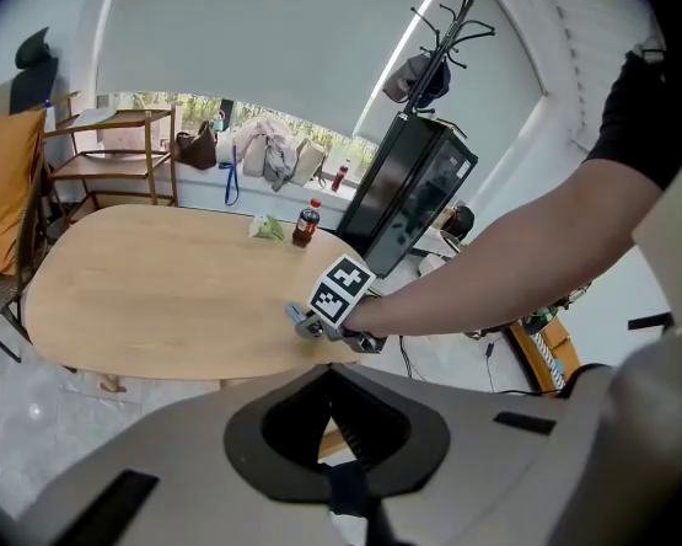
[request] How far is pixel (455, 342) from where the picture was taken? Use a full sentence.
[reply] The distance from the camera to pixel (455, 342) is 1423 millimeters.
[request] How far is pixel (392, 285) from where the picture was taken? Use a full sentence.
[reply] The distance from the camera to pixel (392, 285) is 1519 millimeters.
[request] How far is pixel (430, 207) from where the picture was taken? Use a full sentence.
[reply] The distance from the camera to pixel (430, 207) is 1035 millimeters.
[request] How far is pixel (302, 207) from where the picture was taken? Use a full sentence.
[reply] The distance from the camera to pixel (302, 207) is 1218 millimeters.
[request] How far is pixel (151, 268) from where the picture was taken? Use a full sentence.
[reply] The distance from the camera to pixel (151, 268) is 302 millimeters.
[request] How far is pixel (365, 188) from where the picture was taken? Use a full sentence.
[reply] The distance from the camera to pixel (365, 188) is 922 millimeters.
